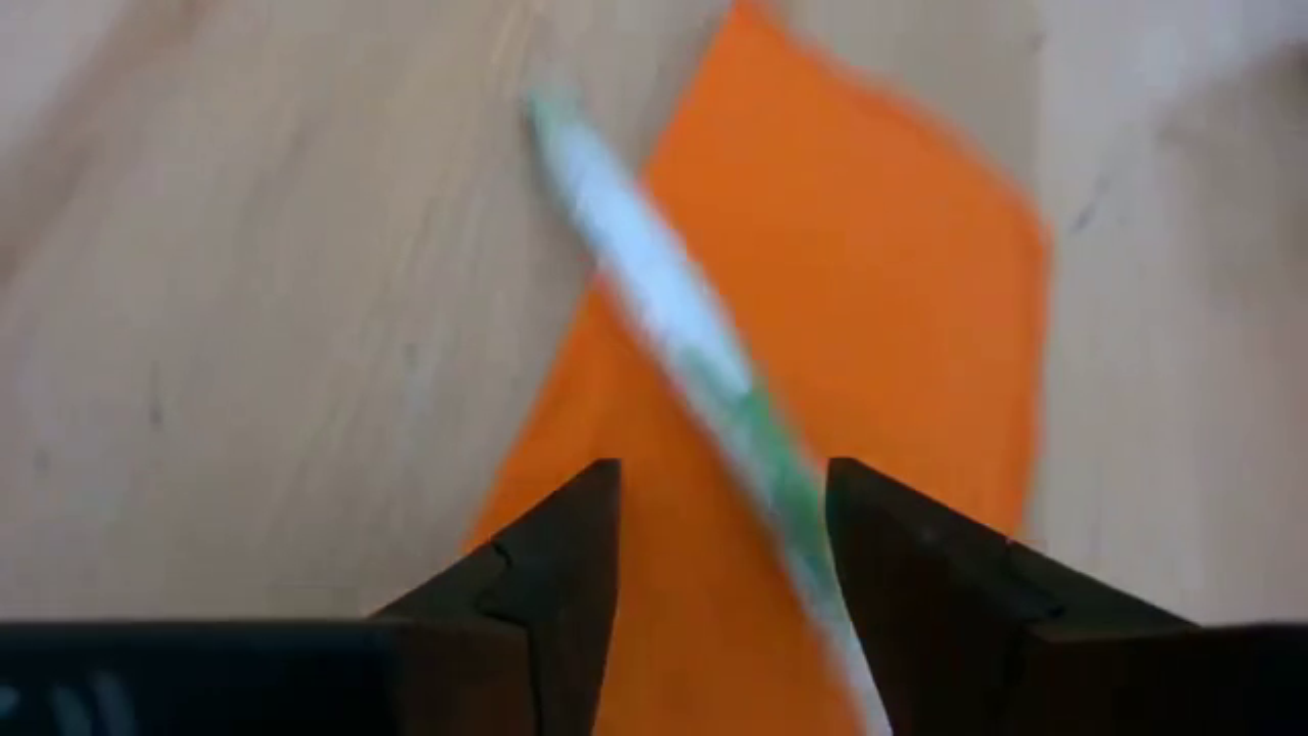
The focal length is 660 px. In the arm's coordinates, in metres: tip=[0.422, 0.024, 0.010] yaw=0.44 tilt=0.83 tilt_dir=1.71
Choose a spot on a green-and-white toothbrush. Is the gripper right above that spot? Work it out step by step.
Green-and-white toothbrush: at (677, 330)
Spot straight below the gripper: (698, 496)
Offset right in the image ≈ -0.006 m
Offset up in the image ≈ 0.029 m
Image right, in the arm's axes = (cos(yaw), sin(yaw)) = (cos(0.44), sin(0.44)) = (0.905, 0.426)
Image up, in the arm's axes = (-sin(yaw), cos(yaw)) = (-0.426, 0.905)
Move = offset right · image right + offset up · image up = -0.006 · (0.905, 0.426) + 0.029 · (-0.426, 0.905) = (-0.018, 0.024) m
Target = tip + move = (0.422, 0.024) + (-0.018, 0.024) = (0.404, 0.048) m
Length of the move = √((-0.018)² + 0.024²) = 0.030 m
Lined up (within 0.02 m)? 0.030 ≥ 0.02, so no
